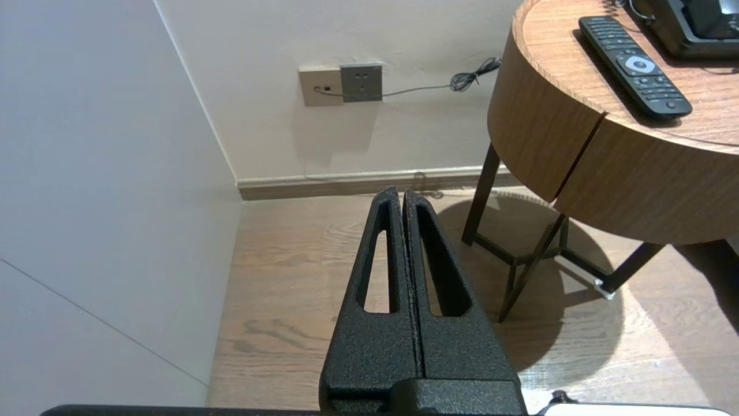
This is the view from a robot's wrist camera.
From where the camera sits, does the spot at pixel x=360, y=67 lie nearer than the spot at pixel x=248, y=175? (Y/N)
Y.
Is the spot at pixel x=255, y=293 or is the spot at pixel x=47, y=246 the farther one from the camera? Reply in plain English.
the spot at pixel x=255, y=293
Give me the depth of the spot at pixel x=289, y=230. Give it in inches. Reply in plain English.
It's about 40.4 inches away.
